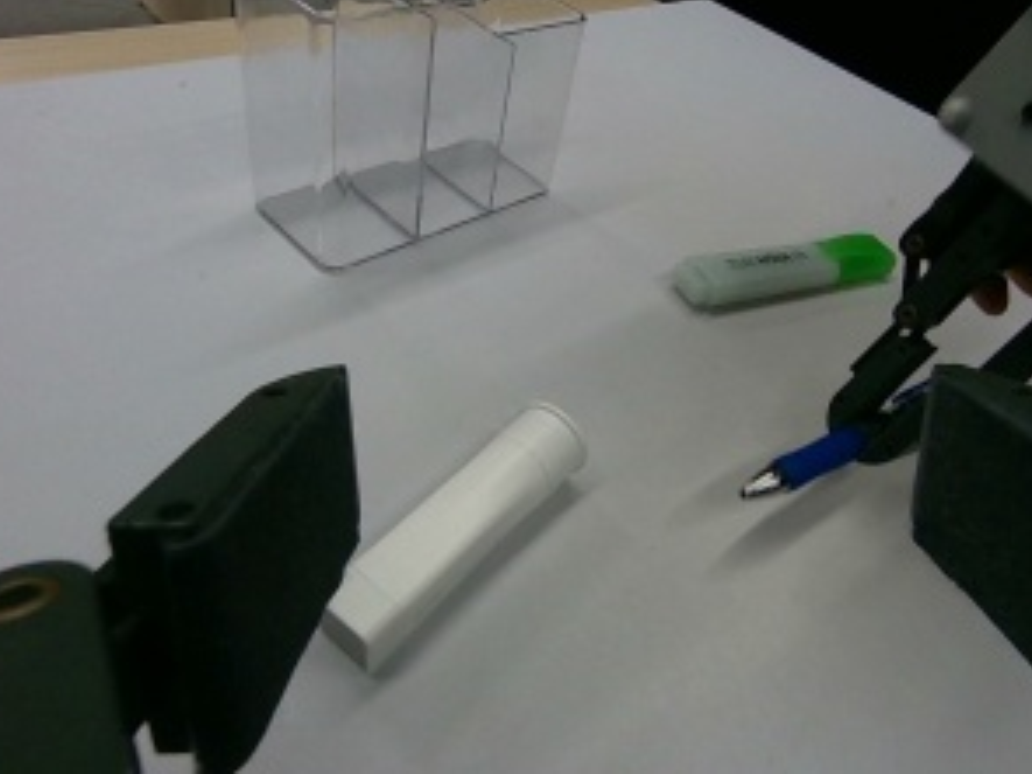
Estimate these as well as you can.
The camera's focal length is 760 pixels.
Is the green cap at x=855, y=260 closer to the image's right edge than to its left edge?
yes
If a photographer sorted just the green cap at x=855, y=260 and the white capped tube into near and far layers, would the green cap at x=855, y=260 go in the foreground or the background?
the background
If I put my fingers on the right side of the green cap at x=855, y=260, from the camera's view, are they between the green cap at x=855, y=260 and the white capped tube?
no
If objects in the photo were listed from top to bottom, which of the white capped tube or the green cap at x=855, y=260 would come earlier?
the green cap
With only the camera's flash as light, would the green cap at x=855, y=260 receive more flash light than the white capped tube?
no
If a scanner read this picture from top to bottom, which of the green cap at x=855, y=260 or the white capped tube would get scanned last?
the white capped tube
